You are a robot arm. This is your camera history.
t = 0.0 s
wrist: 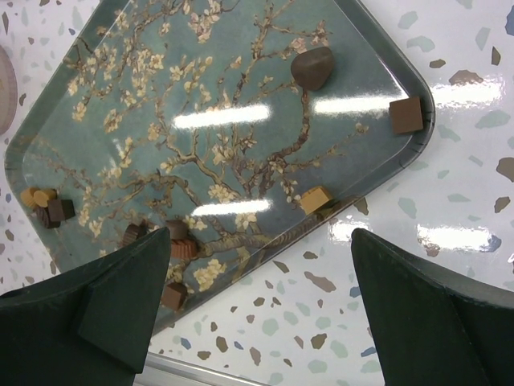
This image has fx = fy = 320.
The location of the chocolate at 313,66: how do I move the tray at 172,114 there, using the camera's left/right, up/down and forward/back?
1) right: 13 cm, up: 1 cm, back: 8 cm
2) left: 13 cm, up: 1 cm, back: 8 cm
1) right: 13 cm, up: 1 cm, back: 8 cm
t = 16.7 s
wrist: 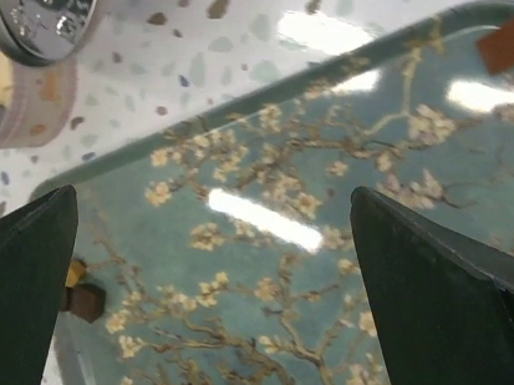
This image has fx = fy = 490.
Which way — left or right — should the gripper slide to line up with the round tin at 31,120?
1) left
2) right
1) left
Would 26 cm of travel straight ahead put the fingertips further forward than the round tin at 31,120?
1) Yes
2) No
1) Yes
